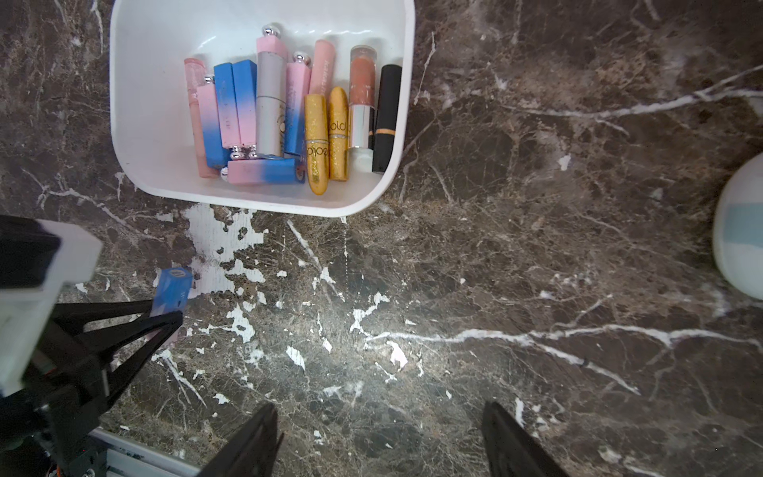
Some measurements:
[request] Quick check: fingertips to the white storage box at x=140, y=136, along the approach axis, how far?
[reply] Around 0.187 m.
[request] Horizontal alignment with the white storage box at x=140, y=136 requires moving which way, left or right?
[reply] Left.
